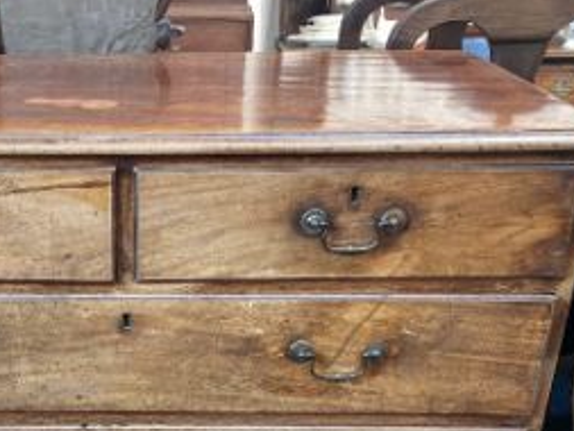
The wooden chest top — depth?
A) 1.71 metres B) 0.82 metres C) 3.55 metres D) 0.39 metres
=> A) 1.71 metres
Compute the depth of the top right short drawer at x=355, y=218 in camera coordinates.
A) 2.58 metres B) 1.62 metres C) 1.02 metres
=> B) 1.62 metres
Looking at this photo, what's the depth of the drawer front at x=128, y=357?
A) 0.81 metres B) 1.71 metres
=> B) 1.71 metres
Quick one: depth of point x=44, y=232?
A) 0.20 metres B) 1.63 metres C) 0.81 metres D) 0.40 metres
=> B) 1.63 metres
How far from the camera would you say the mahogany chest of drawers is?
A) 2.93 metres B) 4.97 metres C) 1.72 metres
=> C) 1.72 metres
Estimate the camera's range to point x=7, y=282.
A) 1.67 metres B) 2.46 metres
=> A) 1.67 metres
